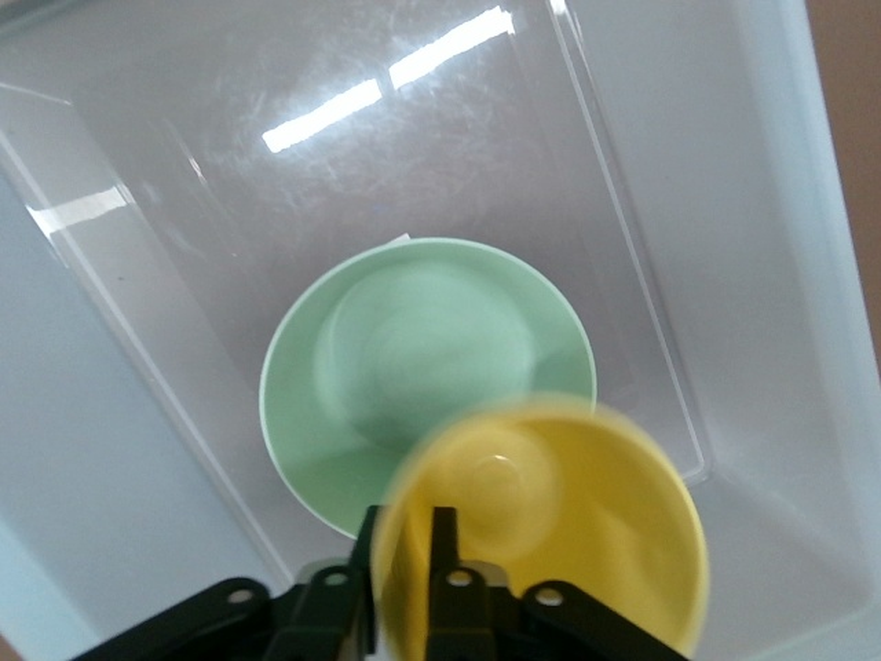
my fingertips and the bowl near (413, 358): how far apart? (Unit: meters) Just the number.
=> 0.087
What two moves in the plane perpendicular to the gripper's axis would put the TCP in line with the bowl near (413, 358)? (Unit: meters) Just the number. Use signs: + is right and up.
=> (-0.003, 0.046)
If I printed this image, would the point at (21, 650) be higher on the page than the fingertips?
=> no
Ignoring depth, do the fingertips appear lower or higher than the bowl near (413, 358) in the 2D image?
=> lower
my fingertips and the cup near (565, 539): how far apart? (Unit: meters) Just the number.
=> 0.058
